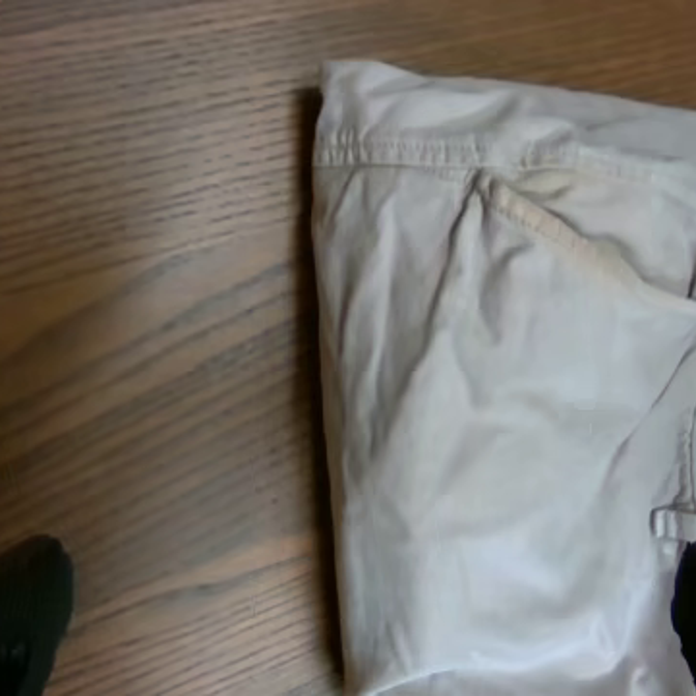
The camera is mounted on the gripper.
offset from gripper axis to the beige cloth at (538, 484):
right: 6.4 centimetres; down: 8.4 centimetres
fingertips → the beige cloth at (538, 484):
16.6 centimetres
